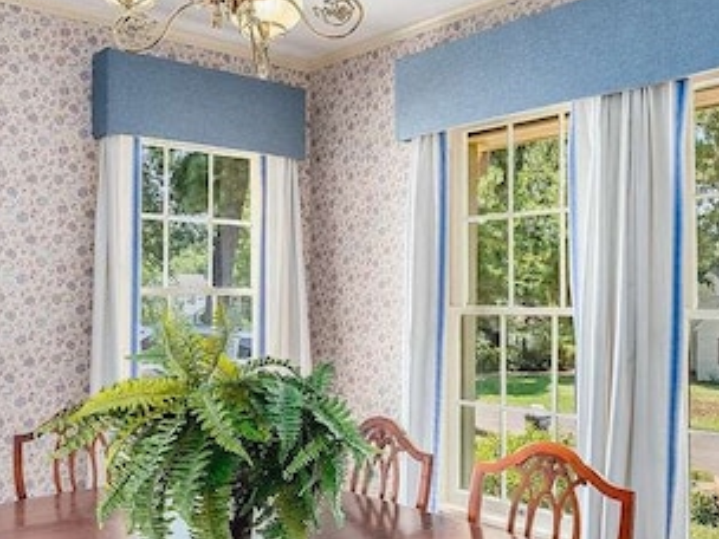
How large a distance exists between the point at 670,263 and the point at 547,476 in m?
1.17

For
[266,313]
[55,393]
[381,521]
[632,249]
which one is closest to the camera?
[381,521]

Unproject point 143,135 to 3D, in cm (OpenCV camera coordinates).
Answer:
(-105, -64, 380)

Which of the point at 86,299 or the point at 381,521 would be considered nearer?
the point at 381,521

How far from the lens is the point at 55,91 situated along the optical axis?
12.1 feet

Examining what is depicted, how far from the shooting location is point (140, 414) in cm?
165

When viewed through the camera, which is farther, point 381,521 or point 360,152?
point 360,152

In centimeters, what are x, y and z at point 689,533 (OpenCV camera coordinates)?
(124, 100, 299)

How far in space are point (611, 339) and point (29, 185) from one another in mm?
2624

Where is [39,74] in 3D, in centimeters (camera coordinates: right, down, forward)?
(-149, -90, 364)

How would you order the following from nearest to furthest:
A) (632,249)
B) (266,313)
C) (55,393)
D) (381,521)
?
(381,521)
(632,249)
(55,393)
(266,313)

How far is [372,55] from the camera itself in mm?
4323

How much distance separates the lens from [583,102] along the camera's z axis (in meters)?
3.26

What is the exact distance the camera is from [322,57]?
14.9 feet

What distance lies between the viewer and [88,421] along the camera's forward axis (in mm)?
1698

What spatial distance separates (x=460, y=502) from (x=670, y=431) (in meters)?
1.25

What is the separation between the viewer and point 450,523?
2200mm

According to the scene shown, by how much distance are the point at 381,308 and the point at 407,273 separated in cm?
37

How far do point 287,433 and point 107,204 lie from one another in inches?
94.3

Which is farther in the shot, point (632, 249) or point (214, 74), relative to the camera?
point (214, 74)

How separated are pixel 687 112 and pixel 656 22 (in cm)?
35

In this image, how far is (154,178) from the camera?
404 cm

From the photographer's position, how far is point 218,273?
4267 mm
